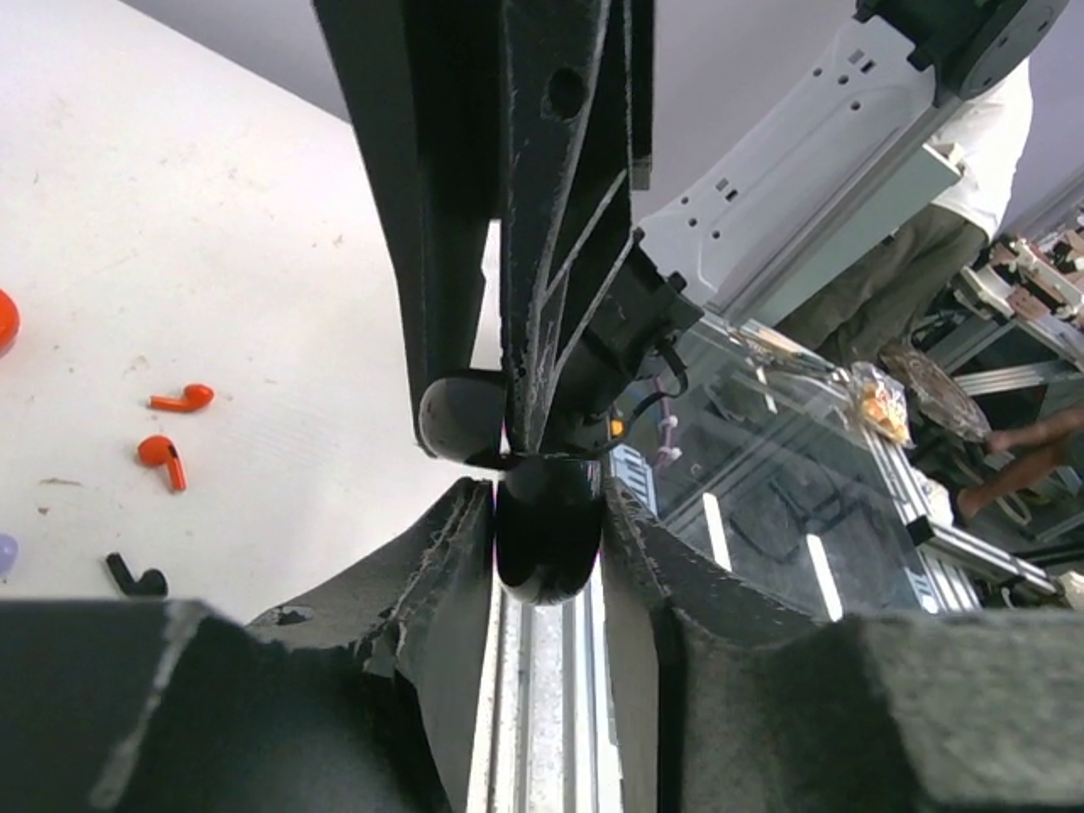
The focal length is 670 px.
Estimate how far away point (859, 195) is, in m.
0.735
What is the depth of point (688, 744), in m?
0.057
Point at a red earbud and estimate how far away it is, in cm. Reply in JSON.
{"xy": [156, 449], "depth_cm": 33.3}
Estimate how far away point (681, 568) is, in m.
0.092
